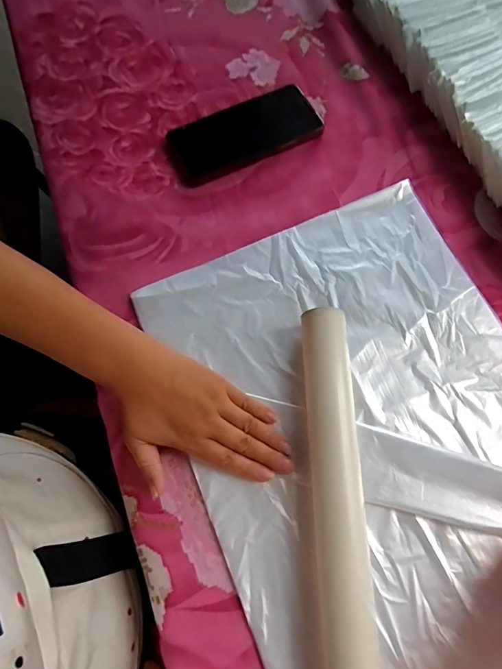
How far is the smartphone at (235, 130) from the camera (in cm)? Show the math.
Edges: (171, 164), (314, 109)
Actual span parallel to the image plane ≈ 17.2 cm
Span in pixels = √((314 - 171)² + (164 - 109)²) = 153 px
Focal length ≈ 390 px
Distance from the camera = focal length × actual span / span in pixels = 390 × 17.2 / 153 = 43.8 cm
